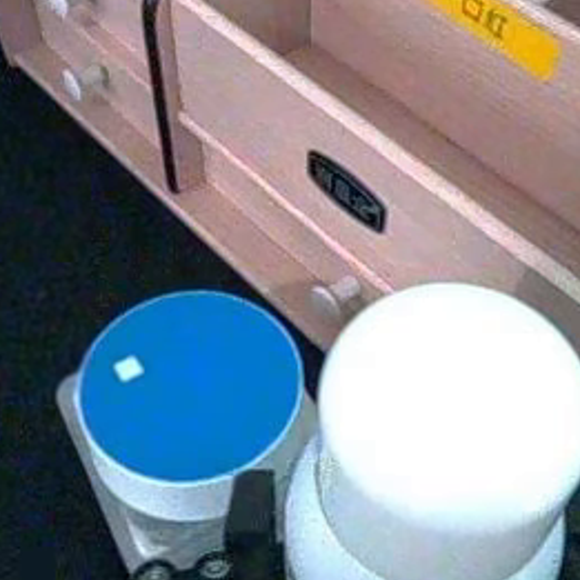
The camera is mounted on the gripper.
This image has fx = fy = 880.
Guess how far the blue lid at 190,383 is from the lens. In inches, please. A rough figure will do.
approximately 8 inches

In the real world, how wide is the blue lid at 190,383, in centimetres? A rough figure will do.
approximately 5 centimetres

